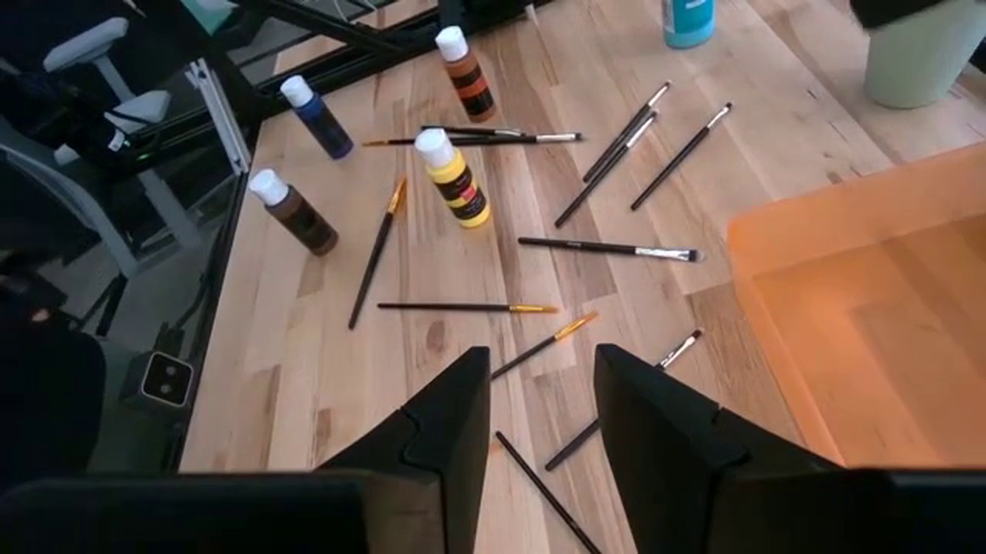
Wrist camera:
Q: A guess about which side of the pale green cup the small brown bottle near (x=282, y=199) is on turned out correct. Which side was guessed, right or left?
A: Left.
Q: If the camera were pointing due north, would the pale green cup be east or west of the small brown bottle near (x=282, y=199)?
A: East.
